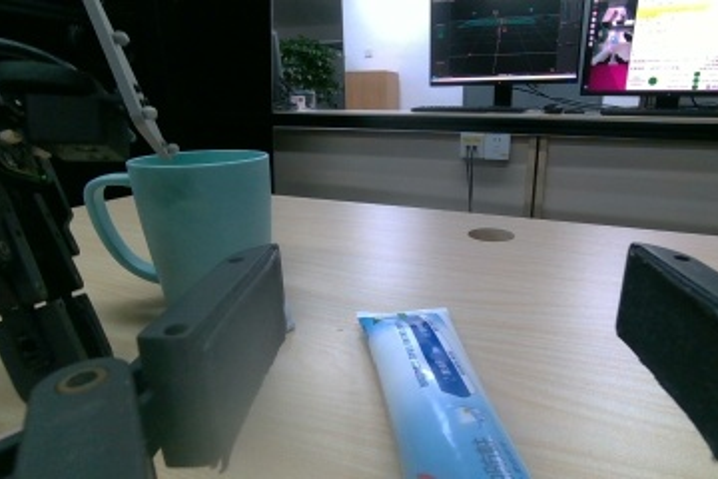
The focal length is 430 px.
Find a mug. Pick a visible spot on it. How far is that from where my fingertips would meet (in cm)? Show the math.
Where the fingertips would meet: at (448, 264), depth ≈ 11.2 cm
Mug: at (202, 192), depth ≈ 25.7 cm
Ahead = object depth - fingertip depth = 25.7 - 11.2 = 14.5 cm
Right of the fingertips ≈ -13.5 cm
Down from the fingertips ≈ -3.4 cm
Distance = √(ahead² + right² + down²) = √(14.5² + (-13.5)² + (-3.4)²) = 20.1 cm
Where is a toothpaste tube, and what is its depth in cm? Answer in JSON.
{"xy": [453, 444], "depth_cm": 13.7}
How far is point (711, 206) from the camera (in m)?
1.291
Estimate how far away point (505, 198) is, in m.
1.498
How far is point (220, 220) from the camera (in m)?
0.267
